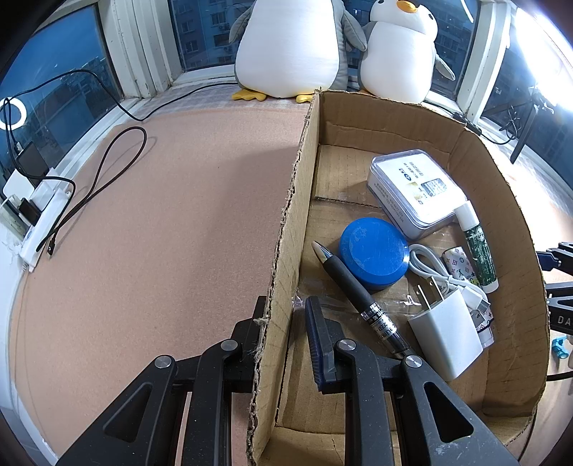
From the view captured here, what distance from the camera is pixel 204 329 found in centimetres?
12.7

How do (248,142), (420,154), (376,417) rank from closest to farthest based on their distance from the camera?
1. (376,417)
2. (420,154)
3. (248,142)

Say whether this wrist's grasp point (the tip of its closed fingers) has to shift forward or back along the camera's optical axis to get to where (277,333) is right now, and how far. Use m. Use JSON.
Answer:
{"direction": "back", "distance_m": 0.045}

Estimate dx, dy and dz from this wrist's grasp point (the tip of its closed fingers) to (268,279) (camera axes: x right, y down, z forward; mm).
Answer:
(-12, -12, 14)

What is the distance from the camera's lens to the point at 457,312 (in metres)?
0.10

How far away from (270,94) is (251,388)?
0.35 m

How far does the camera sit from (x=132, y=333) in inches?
4.83

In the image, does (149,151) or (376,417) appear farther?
(149,151)

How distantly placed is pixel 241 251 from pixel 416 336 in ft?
0.43

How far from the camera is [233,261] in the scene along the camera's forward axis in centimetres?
15.1

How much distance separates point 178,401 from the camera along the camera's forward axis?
0.188 feet

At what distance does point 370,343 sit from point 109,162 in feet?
1.25

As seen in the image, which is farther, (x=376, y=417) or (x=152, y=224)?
(x=152, y=224)

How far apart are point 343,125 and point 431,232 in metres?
0.13

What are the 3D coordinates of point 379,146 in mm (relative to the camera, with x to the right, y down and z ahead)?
(94, -101, 198)

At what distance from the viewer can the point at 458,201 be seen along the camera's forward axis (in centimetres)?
13.6

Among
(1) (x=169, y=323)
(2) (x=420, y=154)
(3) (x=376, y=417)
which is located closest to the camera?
(3) (x=376, y=417)

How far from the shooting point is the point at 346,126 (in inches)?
7.54

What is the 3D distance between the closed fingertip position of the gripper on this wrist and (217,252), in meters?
0.06

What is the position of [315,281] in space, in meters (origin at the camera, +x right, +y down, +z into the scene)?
(0.018, 0.024, 0.140)

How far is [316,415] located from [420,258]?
128 millimetres

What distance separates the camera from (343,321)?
12.5 cm

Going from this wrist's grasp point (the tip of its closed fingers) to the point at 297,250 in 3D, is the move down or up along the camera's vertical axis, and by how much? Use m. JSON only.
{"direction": "up", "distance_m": 0.031}

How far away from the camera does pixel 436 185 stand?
0.14 m

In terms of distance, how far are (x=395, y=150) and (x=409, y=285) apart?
144mm

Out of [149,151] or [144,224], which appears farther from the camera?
[149,151]

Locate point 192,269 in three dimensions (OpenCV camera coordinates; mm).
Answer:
(-69, 18, 148)
